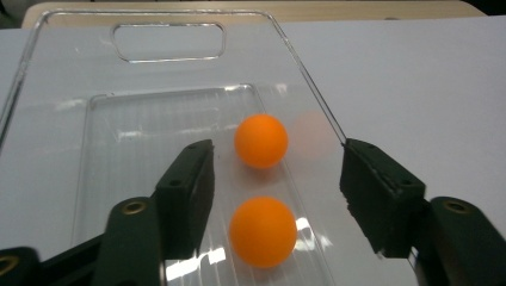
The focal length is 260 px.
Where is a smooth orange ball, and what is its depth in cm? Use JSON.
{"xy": [263, 230], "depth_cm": 14.4}
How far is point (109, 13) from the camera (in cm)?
17.2
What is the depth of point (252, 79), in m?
0.27
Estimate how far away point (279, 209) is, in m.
0.15
